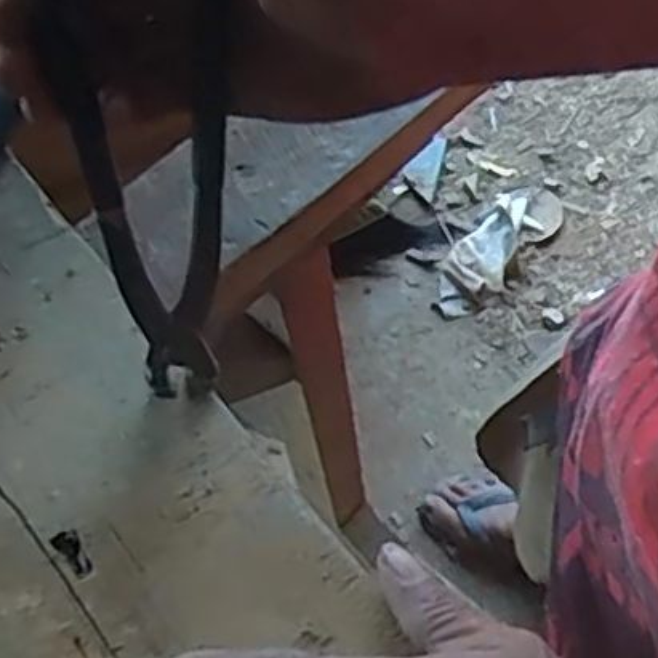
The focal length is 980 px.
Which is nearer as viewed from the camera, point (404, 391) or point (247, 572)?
point (247, 572)

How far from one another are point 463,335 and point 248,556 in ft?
3.432

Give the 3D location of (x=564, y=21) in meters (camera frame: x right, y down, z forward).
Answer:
(0.087, -0.114, 0.351)

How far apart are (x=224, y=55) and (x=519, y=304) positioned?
1.131 m

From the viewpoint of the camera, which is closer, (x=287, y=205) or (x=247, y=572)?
(x=247, y=572)

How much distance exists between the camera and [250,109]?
0.366m

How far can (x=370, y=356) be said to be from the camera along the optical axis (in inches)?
56.59

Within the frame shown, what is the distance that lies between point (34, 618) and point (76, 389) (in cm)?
10.0

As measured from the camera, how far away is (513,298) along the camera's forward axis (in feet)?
4.730

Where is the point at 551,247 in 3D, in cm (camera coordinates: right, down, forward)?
(34.0, -12.5, 146.8)

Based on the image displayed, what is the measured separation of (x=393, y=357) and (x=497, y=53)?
1.094m

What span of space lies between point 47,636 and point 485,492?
937 millimetres

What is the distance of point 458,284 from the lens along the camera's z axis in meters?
1.467

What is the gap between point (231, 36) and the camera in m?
0.347

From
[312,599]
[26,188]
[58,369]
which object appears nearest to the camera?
[312,599]

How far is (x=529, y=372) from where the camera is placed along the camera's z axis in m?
1.414

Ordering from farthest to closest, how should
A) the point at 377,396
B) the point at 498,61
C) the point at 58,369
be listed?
1. the point at 377,396
2. the point at 58,369
3. the point at 498,61

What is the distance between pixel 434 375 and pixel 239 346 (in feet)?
2.611

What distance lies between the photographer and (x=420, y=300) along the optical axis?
4.829ft

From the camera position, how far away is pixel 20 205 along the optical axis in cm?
50.7

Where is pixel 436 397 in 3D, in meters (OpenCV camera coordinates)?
(0.155, 0.098, 1.404)

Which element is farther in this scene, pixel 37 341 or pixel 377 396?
pixel 377 396

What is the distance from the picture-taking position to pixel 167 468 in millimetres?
434
